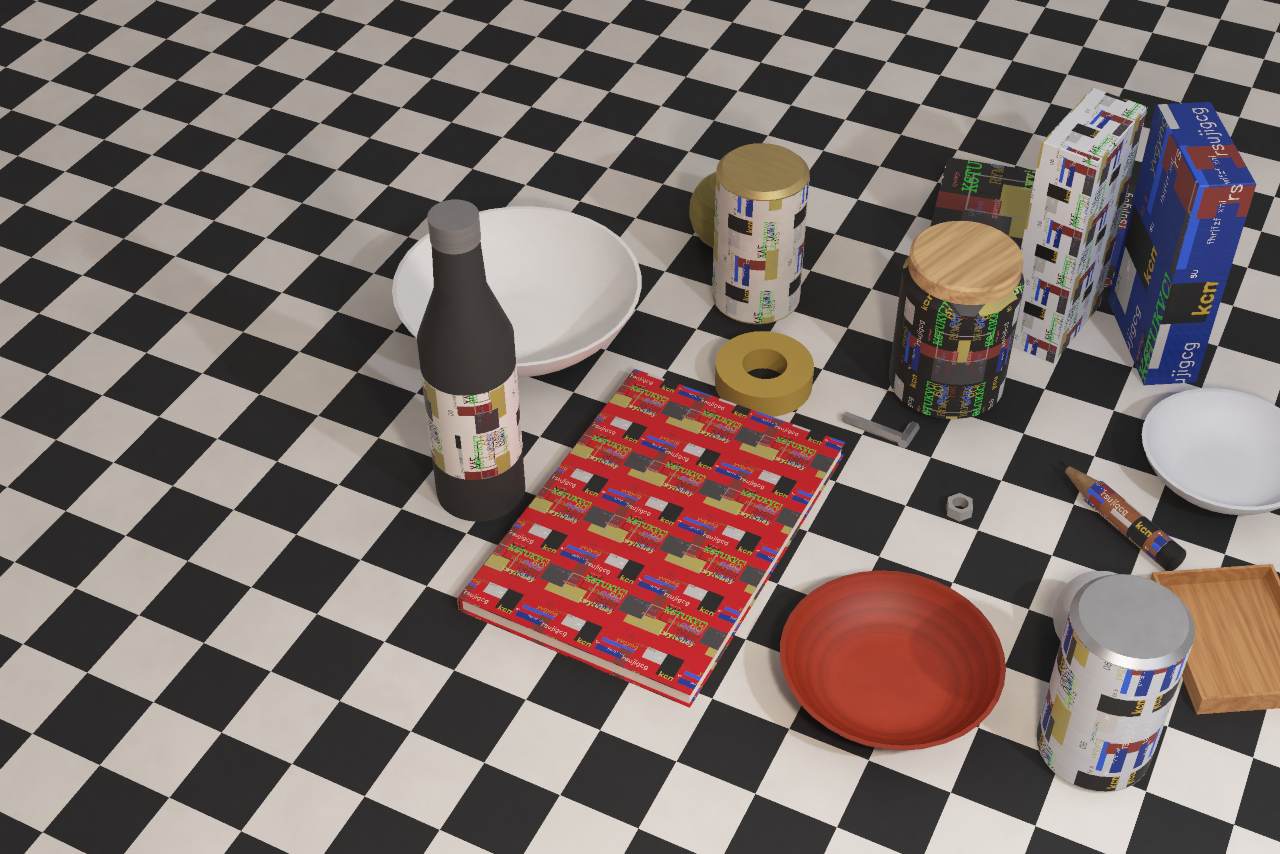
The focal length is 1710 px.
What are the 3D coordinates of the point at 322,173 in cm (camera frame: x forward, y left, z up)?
(141.1, 26.2, 20.9)

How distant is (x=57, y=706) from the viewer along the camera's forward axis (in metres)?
1.029

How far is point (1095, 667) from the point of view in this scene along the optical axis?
91.1 cm

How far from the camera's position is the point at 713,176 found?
131.0cm

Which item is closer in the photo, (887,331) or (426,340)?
(426,340)

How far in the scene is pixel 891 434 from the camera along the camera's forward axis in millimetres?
1182

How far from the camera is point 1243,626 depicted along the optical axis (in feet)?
3.493

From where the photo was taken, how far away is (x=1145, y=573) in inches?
43.30

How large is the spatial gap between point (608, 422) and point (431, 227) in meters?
0.244

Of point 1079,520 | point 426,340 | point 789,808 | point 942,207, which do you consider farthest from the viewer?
point 942,207

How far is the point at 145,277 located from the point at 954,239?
0.614 m

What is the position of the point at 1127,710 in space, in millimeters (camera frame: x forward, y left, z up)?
(923, -263, -153)

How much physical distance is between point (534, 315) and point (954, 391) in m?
0.317

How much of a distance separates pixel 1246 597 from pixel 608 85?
2.345 feet

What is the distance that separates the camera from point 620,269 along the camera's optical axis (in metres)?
1.268

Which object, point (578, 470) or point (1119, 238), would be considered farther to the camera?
point (1119, 238)

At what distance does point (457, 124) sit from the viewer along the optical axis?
1460 millimetres
